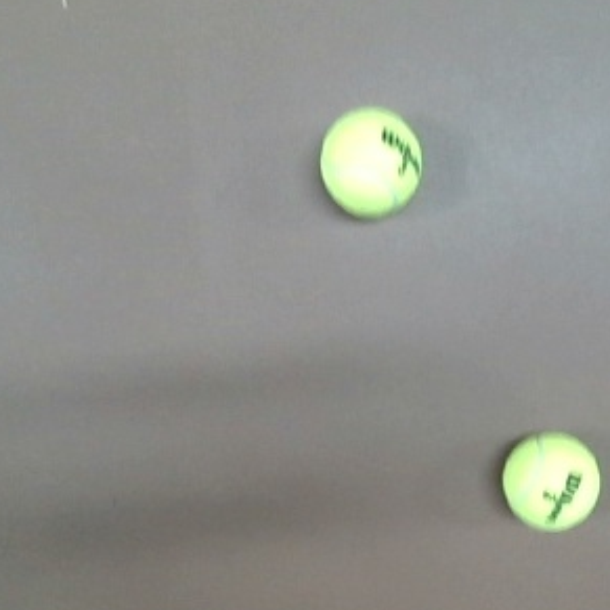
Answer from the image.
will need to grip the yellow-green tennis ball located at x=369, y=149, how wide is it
64 millimetres wide.
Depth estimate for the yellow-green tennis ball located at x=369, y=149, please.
The camera is 516 millimetres from the yellow-green tennis ball located at x=369, y=149.
